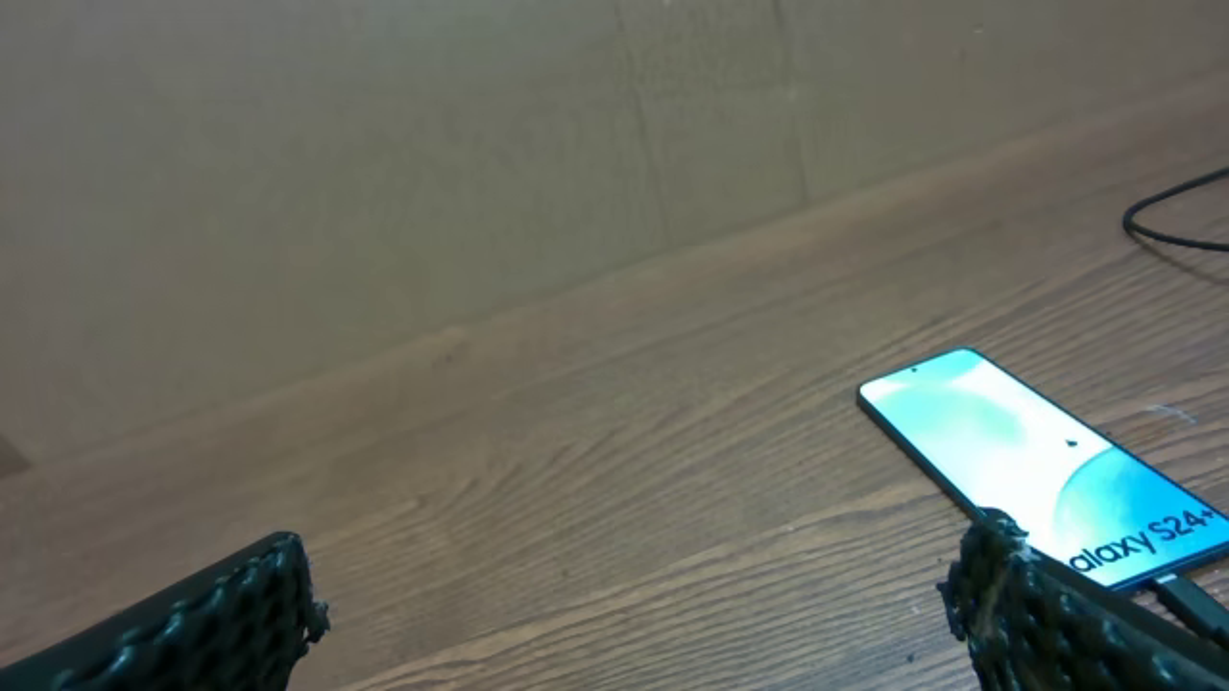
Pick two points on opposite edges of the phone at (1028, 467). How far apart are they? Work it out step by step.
Real size ≈ 15.6 cm
Edges: (887, 374), (1180, 568)
Size in the image = √((1180 − 887)² + (568 − 374)²) = 351 px
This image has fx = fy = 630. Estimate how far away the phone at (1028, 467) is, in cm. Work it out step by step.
Depth = focal length × real size / size in the image = 630 × 15.6 / 351 = 28.0 cm
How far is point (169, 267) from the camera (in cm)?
55.4
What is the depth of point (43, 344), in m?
0.562
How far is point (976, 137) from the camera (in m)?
0.643
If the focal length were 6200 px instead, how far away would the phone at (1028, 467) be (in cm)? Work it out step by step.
Depth = focal length × real size / size in the image = 6200 × 15.6 / 351 = 275.6 cm
